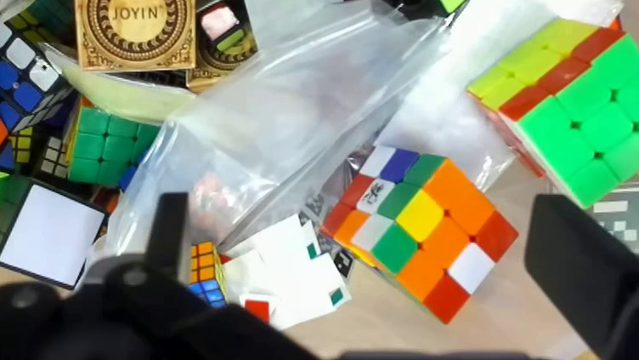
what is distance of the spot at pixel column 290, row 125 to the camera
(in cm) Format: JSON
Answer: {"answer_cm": 33.6}
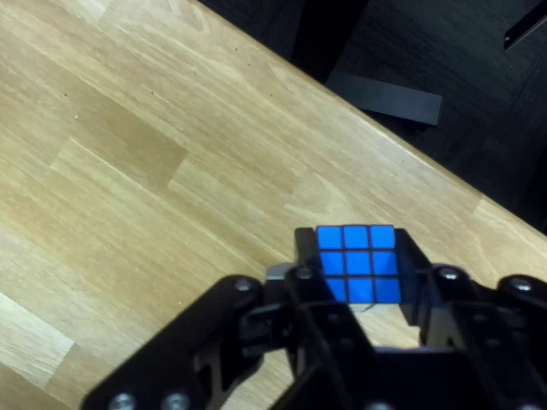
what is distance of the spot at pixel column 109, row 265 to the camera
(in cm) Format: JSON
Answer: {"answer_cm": 20.9}
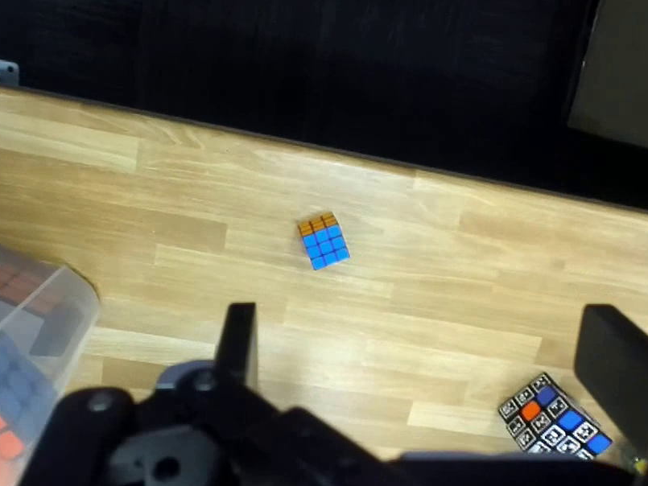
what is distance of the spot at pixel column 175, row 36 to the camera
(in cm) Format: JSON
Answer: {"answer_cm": 111.3}
